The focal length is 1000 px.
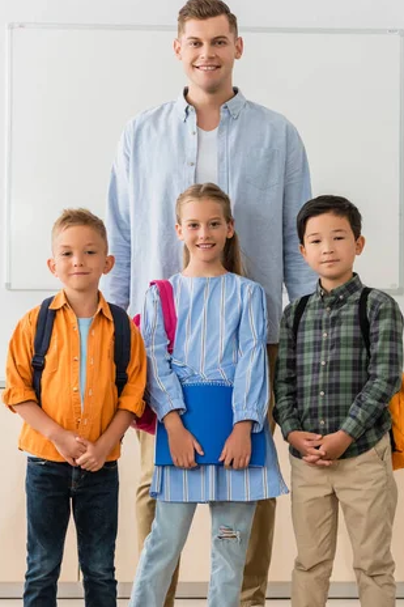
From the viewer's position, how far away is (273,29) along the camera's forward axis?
3.58m

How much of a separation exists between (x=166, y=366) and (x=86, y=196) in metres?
1.42

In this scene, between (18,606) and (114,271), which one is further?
(18,606)

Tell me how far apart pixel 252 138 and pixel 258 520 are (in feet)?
3.30

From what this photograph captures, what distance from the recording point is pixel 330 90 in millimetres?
3603

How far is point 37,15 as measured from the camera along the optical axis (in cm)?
358

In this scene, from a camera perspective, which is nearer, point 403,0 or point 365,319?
point 365,319

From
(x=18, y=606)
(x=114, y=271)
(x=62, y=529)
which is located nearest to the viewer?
(x=62, y=529)

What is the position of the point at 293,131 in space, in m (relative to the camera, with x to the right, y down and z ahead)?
(0.24, -0.46, 2.66)

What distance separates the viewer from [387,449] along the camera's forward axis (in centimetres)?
232

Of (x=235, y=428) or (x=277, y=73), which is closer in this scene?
(x=235, y=428)

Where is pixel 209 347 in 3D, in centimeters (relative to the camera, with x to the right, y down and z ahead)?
(2, 10, 233)

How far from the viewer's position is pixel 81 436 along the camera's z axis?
2.20 meters

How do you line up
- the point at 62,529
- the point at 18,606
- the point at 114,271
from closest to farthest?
the point at 62,529
the point at 114,271
the point at 18,606

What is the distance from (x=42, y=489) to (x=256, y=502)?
0.57 metres

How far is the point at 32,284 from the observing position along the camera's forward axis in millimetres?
3583

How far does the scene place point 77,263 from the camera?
224 cm

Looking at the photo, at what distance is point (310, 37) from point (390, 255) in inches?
32.8

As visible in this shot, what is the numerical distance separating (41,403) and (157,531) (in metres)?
0.41

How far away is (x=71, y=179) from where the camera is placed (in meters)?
3.59

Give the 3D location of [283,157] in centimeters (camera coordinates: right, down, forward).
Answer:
(21, -38, 262)

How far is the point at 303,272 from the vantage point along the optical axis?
2646mm

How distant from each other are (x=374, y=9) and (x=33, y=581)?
2391 mm
